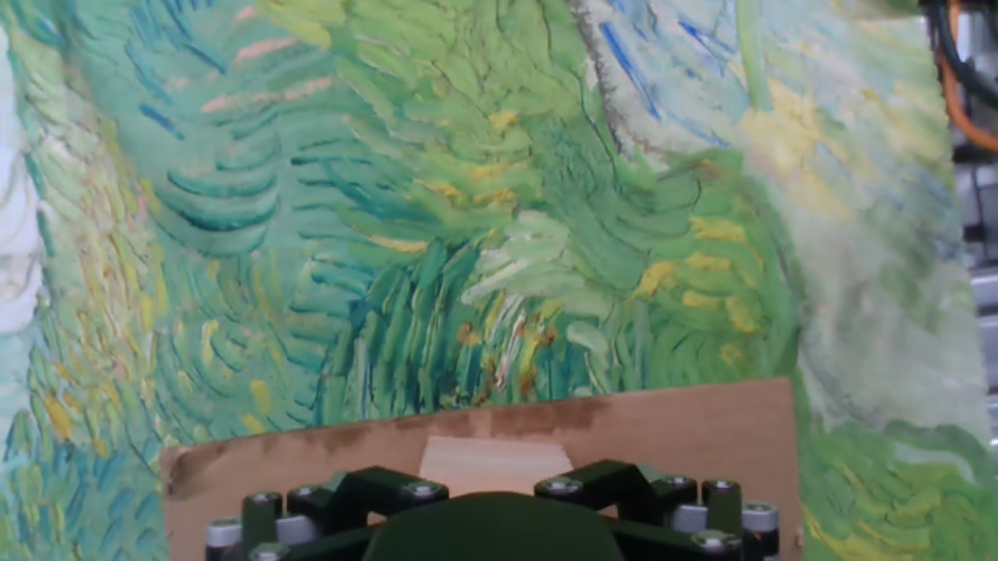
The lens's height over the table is 13.0 in.
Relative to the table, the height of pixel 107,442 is 0.0 in.
